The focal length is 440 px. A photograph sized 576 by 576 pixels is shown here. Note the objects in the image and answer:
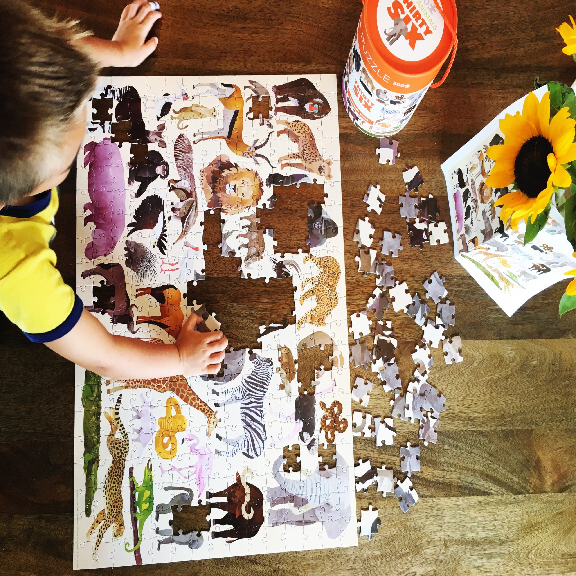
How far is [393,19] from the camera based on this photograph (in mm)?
714

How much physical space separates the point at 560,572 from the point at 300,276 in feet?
2.57

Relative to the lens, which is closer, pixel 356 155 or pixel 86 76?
pixel 86 76

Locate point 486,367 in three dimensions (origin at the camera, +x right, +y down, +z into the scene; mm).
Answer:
(409, 163, 900)

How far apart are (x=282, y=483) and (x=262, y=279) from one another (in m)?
0.40

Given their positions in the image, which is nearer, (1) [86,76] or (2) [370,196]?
(1) [86,76]

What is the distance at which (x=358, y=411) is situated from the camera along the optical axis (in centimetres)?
88

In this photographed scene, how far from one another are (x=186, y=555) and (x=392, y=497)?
1.34 ft

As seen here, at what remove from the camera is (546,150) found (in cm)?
56

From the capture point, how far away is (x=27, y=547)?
824 mm

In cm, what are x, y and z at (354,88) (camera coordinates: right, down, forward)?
(13, -38, 84)

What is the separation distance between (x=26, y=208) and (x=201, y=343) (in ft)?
1.24

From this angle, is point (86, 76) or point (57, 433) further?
point (57, 433)

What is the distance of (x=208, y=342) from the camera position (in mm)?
854

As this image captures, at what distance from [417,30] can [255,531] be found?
3.07ft

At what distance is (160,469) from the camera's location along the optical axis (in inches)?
33.1

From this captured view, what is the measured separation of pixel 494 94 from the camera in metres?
0.93

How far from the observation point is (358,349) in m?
0.88

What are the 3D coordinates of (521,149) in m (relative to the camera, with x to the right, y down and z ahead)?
(0.32, -0.19, 0.59)

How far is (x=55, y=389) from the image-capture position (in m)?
0.85

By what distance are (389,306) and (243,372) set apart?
0.32m
